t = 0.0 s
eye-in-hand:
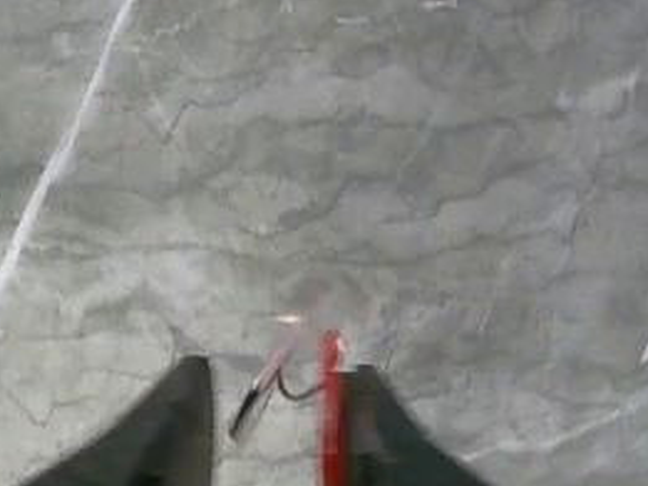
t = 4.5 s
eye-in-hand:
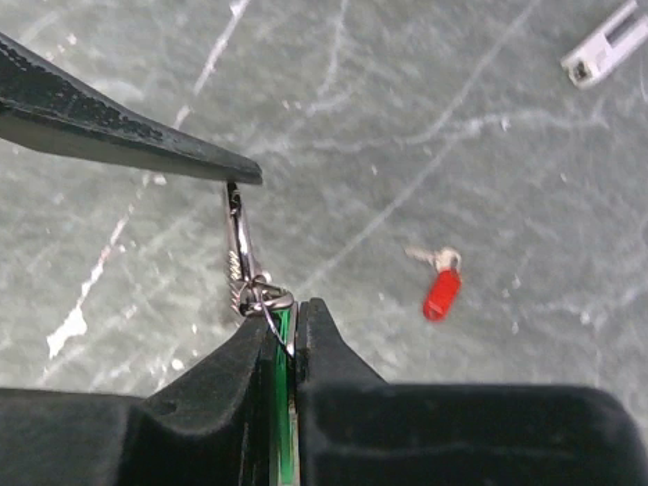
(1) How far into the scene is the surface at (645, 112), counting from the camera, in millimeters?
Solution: Somewhere near 555 mm.
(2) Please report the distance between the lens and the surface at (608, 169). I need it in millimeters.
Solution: I'd say 534 mm.
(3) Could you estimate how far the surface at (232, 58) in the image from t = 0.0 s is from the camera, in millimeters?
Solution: Close to 190 mm.
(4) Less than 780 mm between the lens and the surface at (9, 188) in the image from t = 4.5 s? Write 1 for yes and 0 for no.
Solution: 1
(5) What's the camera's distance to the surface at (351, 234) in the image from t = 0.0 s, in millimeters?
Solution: Its depth is about 196 mm.
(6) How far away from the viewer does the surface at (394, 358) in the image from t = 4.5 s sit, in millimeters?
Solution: It's 453 mm away.
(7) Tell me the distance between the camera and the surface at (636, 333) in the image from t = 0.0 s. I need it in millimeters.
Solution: Approximately 204 mm.
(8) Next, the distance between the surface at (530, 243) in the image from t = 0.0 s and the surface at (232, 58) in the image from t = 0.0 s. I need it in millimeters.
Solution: Roughly 71 mm.
